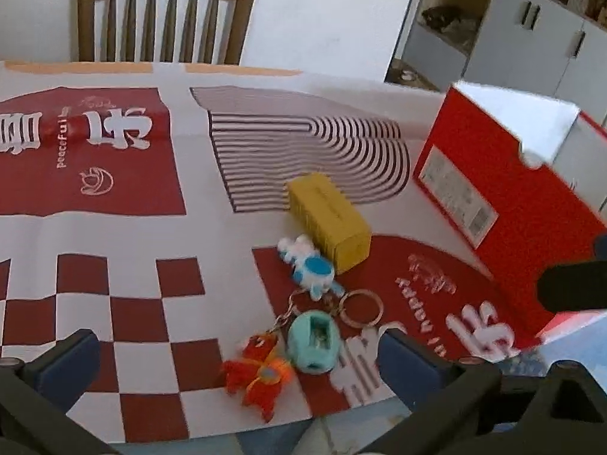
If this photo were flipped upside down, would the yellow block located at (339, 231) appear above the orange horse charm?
no
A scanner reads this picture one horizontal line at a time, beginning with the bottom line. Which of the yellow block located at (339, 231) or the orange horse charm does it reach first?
the orange horse charm
